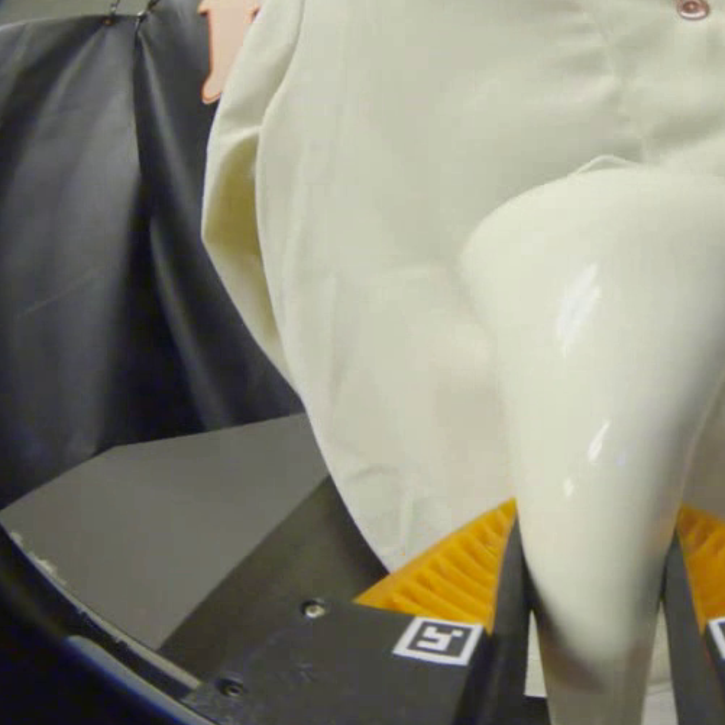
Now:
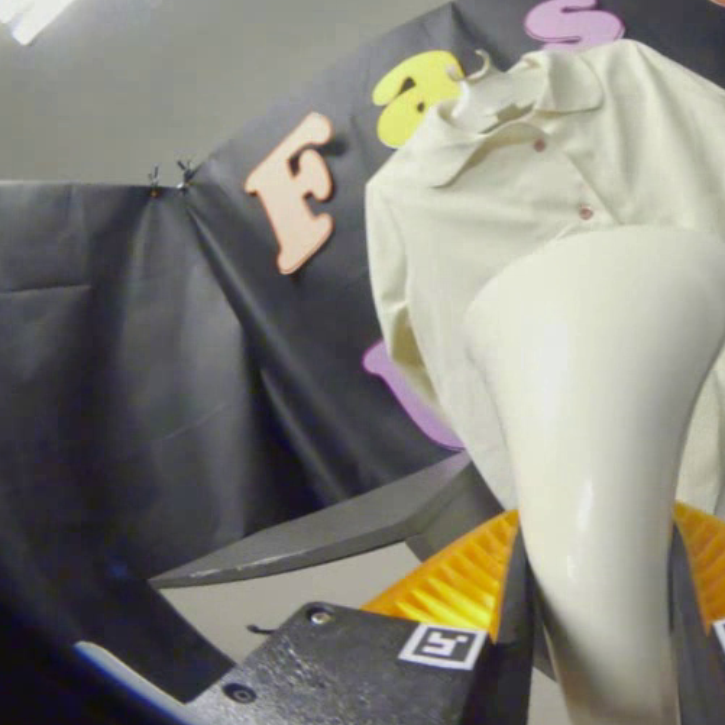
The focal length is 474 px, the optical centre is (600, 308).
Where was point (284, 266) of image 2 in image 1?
[208, 94]
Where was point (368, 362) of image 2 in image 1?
hidden
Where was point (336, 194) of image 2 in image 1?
hidden
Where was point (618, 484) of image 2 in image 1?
moved
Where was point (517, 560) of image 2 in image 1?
on the gripper
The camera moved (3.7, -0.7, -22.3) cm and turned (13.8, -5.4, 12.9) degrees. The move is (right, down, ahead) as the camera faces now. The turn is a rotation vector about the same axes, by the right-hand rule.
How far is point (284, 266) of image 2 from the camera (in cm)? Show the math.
Match in image 1: (208, 94)
Lens distortion: too large to triangulate
Estimated depth ~ 77.6 cm
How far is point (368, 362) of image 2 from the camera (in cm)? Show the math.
Match in image 1: hidden, so can't triangulate
Estimated depth ~ 76.7 cm
